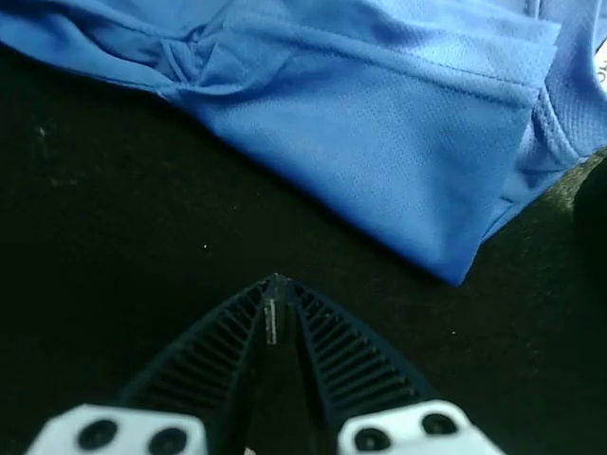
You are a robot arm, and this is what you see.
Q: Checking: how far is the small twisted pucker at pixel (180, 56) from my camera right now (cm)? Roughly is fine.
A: 16 centimeters
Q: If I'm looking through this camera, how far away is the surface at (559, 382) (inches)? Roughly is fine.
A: 9 inches
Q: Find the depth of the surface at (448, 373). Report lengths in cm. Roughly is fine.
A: 21 centimeters
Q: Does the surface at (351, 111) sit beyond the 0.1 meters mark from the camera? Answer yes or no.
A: Yes
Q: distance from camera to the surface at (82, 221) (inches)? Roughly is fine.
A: 7 inches
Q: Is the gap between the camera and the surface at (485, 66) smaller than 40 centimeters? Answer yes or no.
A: Yes
